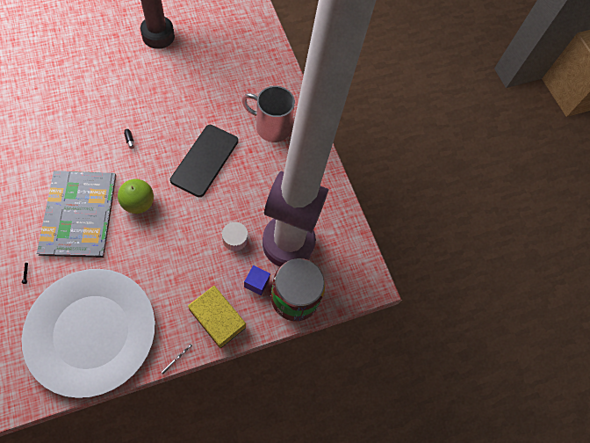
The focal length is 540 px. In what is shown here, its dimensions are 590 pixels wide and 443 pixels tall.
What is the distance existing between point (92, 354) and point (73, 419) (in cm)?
86.4

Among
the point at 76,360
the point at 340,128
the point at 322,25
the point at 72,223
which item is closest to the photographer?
the point at 322,25

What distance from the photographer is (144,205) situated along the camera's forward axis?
3.274ft

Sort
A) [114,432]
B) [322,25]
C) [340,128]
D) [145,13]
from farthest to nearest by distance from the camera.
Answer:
[340,128] > [114,432] > [145,13] > [322,25]

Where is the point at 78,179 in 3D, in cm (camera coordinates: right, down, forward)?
(-42.0, -8.1, 104.2)

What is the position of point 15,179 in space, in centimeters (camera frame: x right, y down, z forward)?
(-54.4, -8.1, 104.3)

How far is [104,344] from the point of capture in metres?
0.927

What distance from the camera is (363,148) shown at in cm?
210.8

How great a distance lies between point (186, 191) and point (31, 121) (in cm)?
36.0

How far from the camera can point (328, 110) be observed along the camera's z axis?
655 millimetres

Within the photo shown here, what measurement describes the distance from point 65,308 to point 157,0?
635 mm

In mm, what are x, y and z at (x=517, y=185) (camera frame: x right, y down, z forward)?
(856, -137, 2095)

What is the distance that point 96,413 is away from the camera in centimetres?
163.9

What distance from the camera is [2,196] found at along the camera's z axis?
102.6 cm

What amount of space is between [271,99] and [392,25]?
1.483 meters

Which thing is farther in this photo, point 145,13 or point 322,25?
point 145,13

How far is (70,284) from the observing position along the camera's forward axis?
0.956 meters

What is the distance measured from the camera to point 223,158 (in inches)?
42.93

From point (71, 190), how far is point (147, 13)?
40.3cm

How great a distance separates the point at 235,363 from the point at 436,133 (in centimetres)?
118.6

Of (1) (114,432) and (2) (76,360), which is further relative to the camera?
(1) (114,432)

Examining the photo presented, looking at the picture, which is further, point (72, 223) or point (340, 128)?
point (340, 128)

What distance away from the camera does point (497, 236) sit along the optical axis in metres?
1.999
